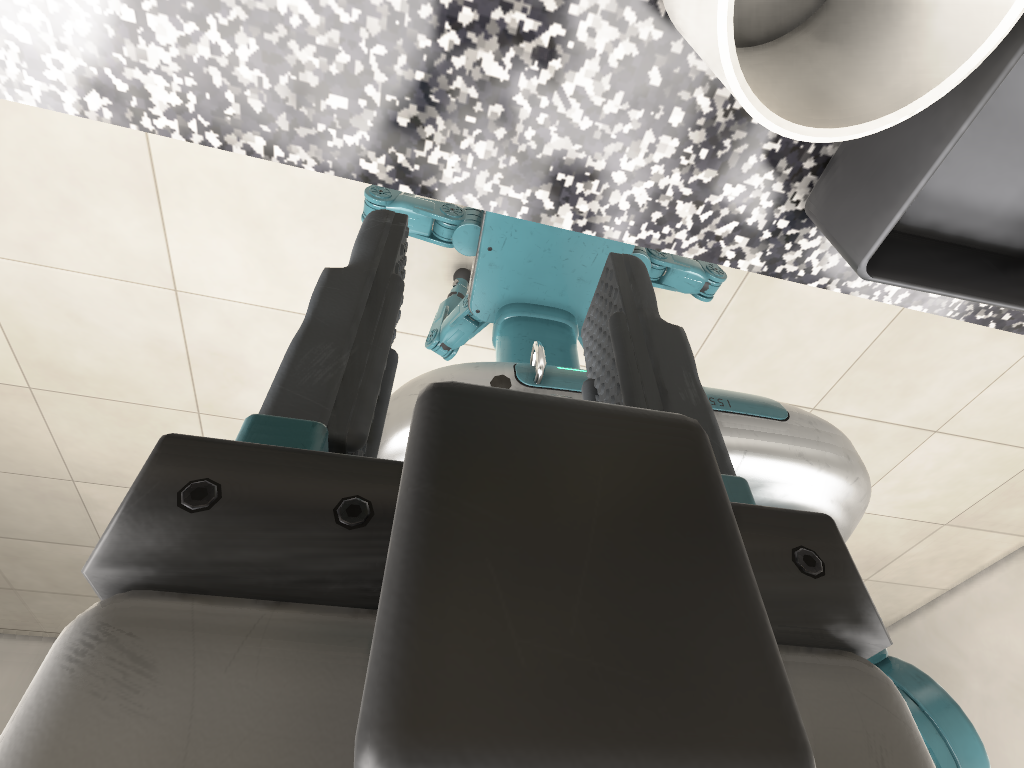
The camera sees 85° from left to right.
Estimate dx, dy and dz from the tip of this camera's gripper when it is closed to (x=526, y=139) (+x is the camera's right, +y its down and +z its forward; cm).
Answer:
(0.9, -8.0, 9.5)

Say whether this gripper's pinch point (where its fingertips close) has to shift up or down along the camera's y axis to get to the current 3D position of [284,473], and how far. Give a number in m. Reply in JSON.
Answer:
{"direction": "down", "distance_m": 0.041}

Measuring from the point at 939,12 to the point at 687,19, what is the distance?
71 millimetres

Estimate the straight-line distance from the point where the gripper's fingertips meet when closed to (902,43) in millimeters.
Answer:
144

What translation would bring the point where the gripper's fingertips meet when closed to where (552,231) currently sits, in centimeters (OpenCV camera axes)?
(7.4, -24.0, 83.2)

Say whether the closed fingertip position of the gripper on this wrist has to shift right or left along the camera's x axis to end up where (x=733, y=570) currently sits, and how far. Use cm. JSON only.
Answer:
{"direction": "right", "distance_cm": 2.1}

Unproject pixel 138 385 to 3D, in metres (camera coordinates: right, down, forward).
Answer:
(-1.065, 0.004, 1.591)

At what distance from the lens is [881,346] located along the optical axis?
5.028 feet

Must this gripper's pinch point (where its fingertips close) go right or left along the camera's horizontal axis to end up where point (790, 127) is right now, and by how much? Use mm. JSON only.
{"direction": "right", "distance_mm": 83}

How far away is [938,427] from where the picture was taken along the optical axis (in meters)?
1.768

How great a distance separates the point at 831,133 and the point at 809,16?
3.50 inches

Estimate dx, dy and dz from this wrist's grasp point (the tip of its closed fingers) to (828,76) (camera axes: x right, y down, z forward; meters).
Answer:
(0.108, -0.072, 0.030)

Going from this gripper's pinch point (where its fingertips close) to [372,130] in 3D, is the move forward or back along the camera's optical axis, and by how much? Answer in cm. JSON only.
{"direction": "forward", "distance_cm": 9.1}

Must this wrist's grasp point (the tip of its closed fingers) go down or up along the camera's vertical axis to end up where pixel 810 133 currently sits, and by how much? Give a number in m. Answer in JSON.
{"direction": "up", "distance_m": 0.043}

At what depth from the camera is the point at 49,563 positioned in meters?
2.261

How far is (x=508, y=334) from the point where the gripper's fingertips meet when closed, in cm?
88.4

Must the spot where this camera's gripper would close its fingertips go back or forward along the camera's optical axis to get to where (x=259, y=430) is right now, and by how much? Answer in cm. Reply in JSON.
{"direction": "back", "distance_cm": 7.2}

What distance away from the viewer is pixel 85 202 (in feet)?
3.985

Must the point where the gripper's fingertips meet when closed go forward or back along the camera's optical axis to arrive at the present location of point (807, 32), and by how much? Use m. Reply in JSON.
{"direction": "forward", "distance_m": 0.054}

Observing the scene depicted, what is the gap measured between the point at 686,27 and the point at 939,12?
0.071 metres
